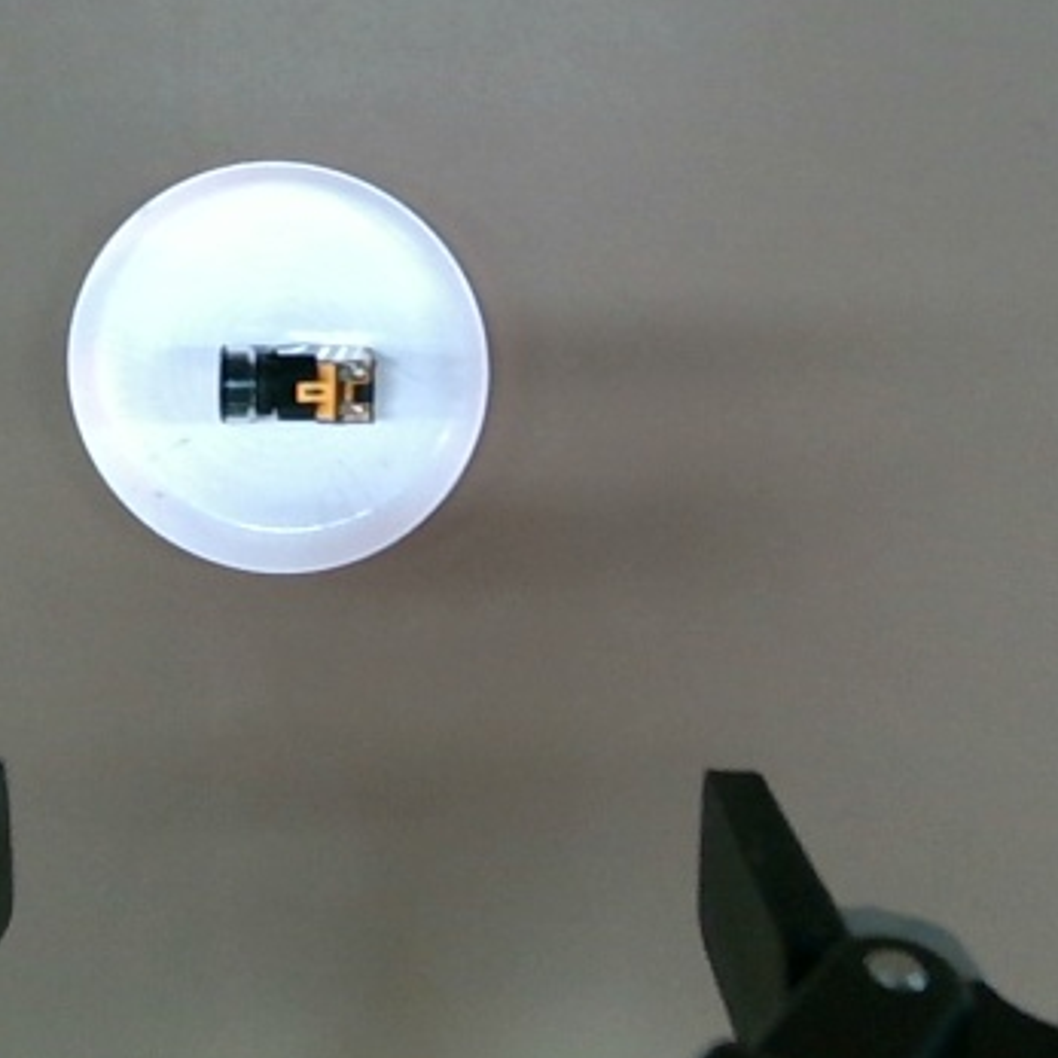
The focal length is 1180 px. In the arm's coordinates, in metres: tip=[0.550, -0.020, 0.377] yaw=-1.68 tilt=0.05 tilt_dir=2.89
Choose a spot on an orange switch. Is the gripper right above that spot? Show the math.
Orange switch: pixel (309, 382)
Spot straight below the gripper: (416, 369)
Gap right in the image ≈ -0.046 m
Gap up in the image ≈ -0.001 m
Image right, in the arm's axes = (cos(yaw), sin(yaw)) = (cos(-1.68), sin(-1.68)) = (-0.109, -0.994)
Image up, in the arm's axes = (-sin(yaw), cos(yaw)) = (0.994, -0.109)
Move = gap right · image right + gap up · image up = -0.046 · (-0.109, -0.994) + (-0.001) · (0.994, -0.109) = (0.004, 0.046) m
New position = tip + move = (0.550, -0.020) + (0.004, 0.046) = (0.554, 0.026) m
Distance to move = √(0.004² + 0.046²) = 0.046 m
Lined up (within 0.02 m)? 0.046 ≥ 0.02, so no
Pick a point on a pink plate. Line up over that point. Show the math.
Pink plate: pixel (147, 458)
Spot straight below the gripper: (416, 369)
Gap right in the image ≈ -0.124 m
Gap up in the image ≈ -0.041 m
Image right, in the arm's axes = (cos(yaw), sin(yaw)) = (cos(-1.68), sin(-1.68)) = (-0.109, -0.994)
Image up, in the arm's axes = (-sin(yaw), cos(yaw)) = (0.994, -0.109)
Move = gap right · image right + gap up · image up = -0.124 · (-0.109, -0.994) + (-0.041) · (0.994, -0.109) = (-0.027, 0.128) m
New position = tip + move = (0.550, -0.020) + (-0.027, 0.128) = (0.523, 0.108) m
Distance to move = √((-0.027)² + 0.128²) = 0.131 m
Already lined up (within 0.02 m)? 0.131 ≥ 0.02, so no
